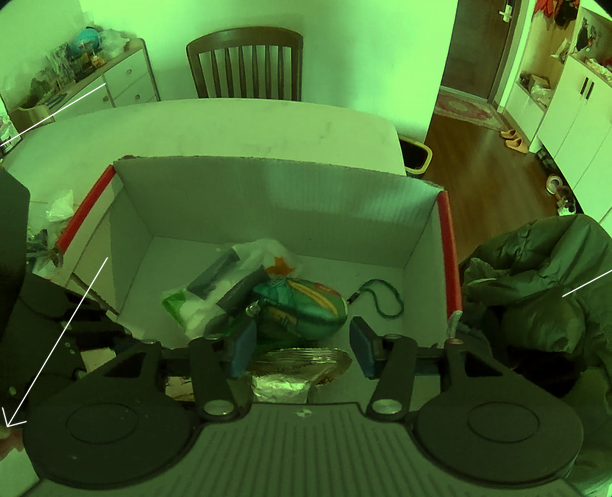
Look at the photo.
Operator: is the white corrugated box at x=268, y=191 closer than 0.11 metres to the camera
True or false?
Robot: False.
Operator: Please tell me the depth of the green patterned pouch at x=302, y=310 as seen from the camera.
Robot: 0.18 metres.
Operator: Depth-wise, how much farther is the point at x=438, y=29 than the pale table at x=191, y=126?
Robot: 0.30 metres.
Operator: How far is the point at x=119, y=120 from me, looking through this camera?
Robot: 0.47 metres.
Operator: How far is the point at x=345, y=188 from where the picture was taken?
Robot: 0.20 metres.
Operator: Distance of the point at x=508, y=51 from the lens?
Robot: 1.58 metres.
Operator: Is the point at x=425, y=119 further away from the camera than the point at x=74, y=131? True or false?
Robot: True.
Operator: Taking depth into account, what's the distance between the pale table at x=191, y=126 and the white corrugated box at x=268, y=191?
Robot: 0.31 metres.
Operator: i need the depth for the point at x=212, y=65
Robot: 0.90 metres.
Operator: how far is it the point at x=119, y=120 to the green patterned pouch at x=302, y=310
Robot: 0.58 metres.
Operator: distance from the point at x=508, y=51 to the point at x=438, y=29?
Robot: 1.92 metres.
